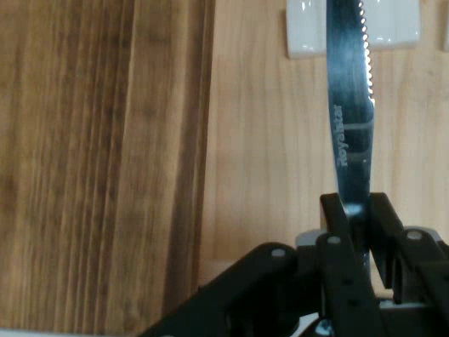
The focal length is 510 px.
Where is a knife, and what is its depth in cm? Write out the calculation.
Location: (349, 60)
Edge pixels: (328, 90), (371, 88)
Span in pixels = sqrt((371 - 328)**2 + (90 - 88)**2) = 43 px
True span ~ 1.5 cm
Depth = focal length * true span / span in pixels = 510 * 1.5 / 43 = 17.8 cm
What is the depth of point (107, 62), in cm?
32.7
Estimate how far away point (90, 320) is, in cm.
29.8
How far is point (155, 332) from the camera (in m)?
0.109
